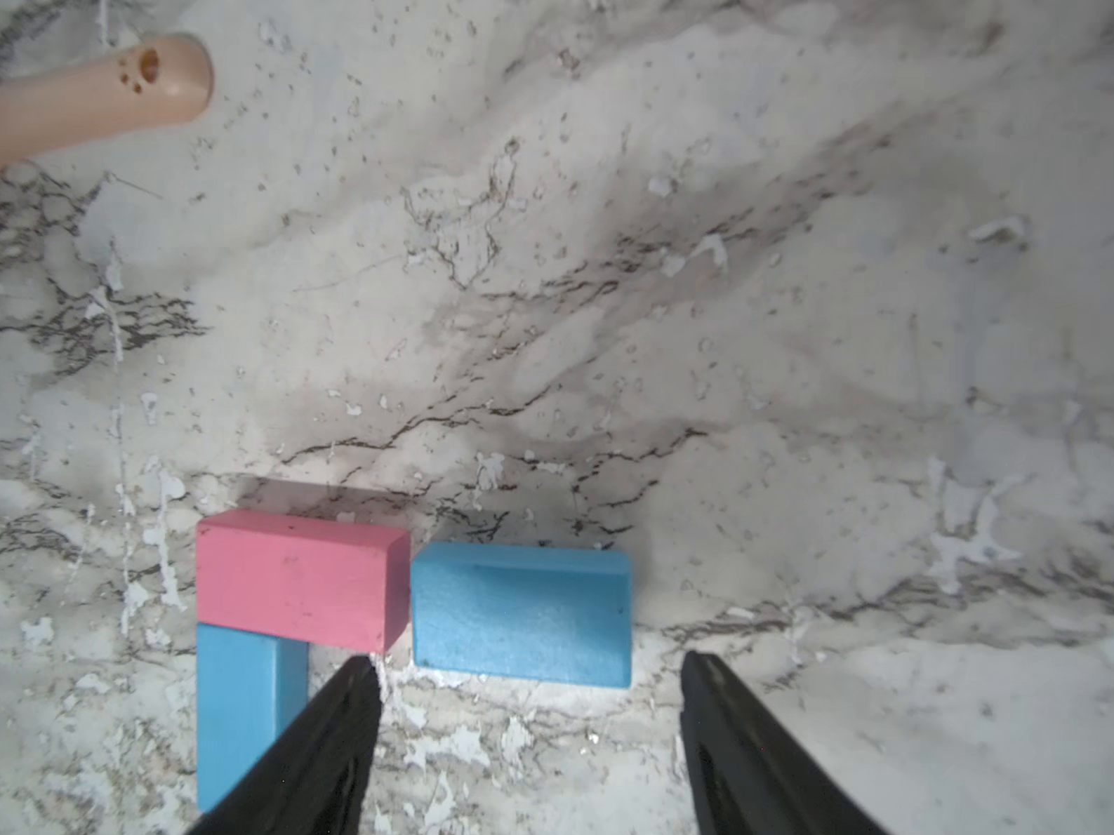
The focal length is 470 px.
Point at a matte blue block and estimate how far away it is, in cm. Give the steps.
Pixel: (523, 612)
Edge pixels: (412, 608), (630, 620)
Apparent size = √((630 - 412)² + (620 - 608)²) = 218 px
Physical size ≈ 5.4 cm
Depth = focal length · physical size / apparent size = 470 · 5.4 / 218 = 11.6 cm
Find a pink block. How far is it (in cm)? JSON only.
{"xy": [307, 580], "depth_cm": 13.1}
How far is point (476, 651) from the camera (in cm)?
11.7
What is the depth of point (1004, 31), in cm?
10.4
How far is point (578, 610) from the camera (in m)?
0.114
